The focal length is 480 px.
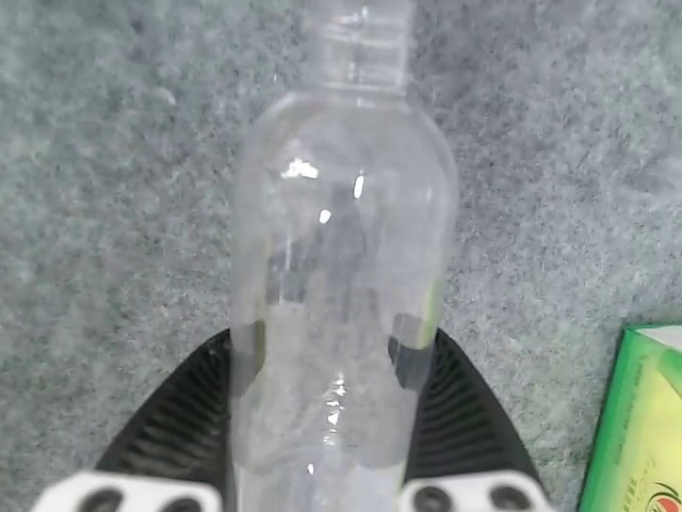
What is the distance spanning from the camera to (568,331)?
0.674 ft

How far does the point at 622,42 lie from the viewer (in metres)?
0.18

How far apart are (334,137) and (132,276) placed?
0.256 ft

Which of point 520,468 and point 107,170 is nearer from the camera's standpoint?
point 520,468

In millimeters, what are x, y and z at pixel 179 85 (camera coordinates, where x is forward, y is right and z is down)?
(145, -51, -51)

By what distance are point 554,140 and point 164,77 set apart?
0.14 m

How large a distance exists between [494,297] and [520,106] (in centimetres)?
7.3

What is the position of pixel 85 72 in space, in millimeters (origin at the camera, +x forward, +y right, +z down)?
(138, -76, -53)

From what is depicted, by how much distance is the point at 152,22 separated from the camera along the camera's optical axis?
0.456ft

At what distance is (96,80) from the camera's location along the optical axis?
0.456ft

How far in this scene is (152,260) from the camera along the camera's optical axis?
15.5 centimetres

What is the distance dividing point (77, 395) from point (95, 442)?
1.9cm

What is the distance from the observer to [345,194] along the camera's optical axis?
149 mm

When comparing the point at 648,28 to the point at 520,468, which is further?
the point at 648,28

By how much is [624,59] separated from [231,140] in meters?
0.15

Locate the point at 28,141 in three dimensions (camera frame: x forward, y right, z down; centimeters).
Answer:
(13.8, -9.2, -3.3)

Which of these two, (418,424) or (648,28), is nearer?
(418,424)

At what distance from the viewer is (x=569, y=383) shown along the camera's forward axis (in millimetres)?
213

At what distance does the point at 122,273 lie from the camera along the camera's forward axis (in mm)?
153

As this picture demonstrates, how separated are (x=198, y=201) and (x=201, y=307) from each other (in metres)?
0.04

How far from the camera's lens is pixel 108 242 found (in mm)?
150
